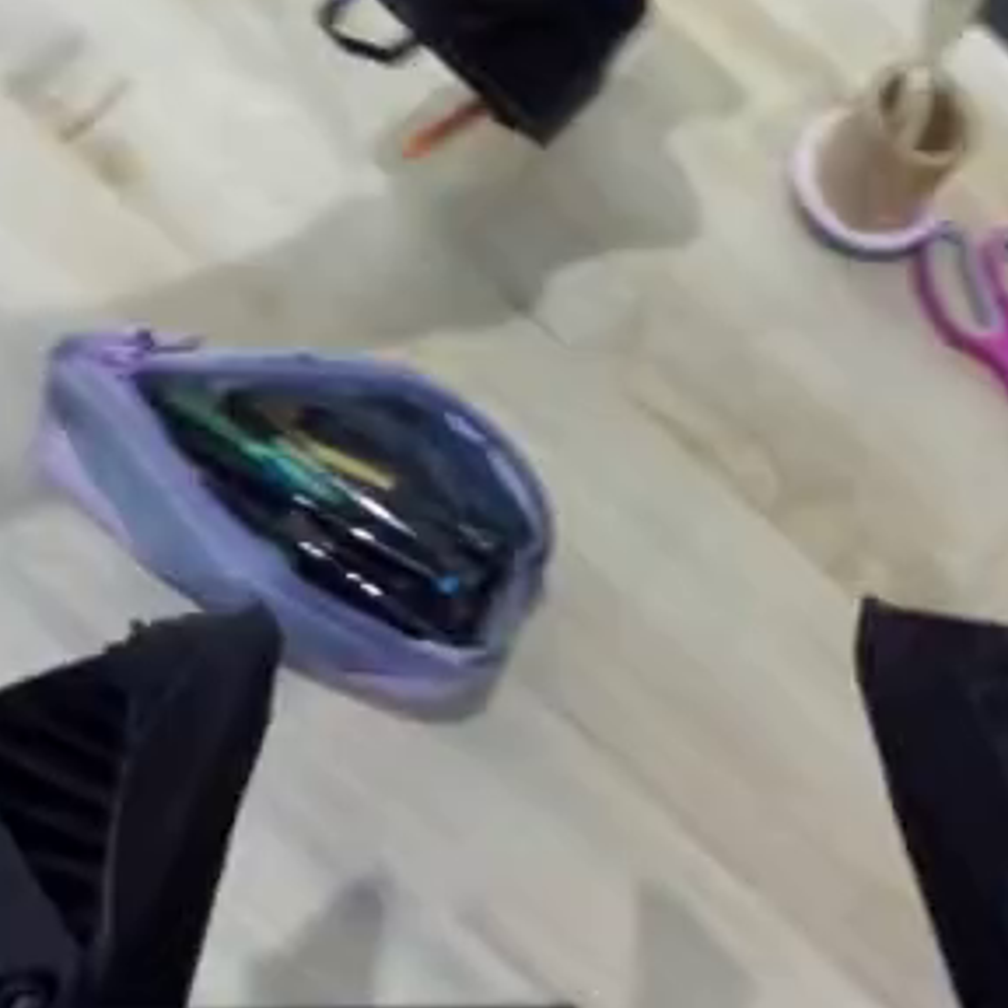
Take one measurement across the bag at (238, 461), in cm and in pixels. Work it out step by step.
Actual size ≈ 20.7 cm
Opposite edges: (50, 367), (529, 606)
Apparent size = √((529 - 50)² + (606 - 367)²) = 535 px
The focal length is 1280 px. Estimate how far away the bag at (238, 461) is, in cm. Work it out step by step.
Distance = focal length × actual size / apparent size = 1280 × 20.7 / 535 = 49.5 cm
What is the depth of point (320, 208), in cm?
60.0
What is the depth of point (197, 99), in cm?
60.5
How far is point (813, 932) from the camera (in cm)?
54.7
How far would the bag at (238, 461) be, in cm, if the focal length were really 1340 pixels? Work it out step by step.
Distance = focal length × actual size / apparent size = 1340 × 20.7 / 535 = 51.8 cm
